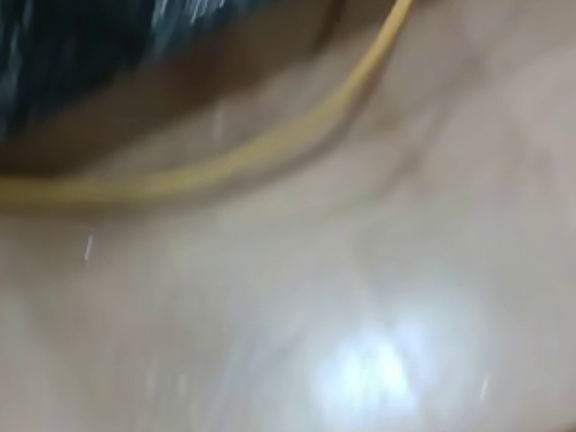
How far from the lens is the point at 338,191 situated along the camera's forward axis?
16.26 inches

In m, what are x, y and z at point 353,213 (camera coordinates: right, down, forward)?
(0.024, -0.001, 0.411)

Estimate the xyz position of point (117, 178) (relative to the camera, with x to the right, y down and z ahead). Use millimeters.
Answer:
(-63, -14, 413)

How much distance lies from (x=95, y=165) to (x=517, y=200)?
6.12 inches

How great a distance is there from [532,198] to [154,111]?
0.14 meters

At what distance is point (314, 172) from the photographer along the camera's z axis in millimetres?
414

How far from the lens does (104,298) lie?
403mm

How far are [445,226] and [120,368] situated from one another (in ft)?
0.42

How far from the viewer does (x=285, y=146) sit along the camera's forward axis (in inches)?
16.40

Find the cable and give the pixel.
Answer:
(379, 63)

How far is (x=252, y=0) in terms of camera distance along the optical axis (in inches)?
15.34

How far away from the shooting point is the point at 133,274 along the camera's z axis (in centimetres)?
40.5

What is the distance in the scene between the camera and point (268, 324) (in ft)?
1.32

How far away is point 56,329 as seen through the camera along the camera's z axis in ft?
1.31

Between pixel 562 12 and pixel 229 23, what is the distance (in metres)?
0.13
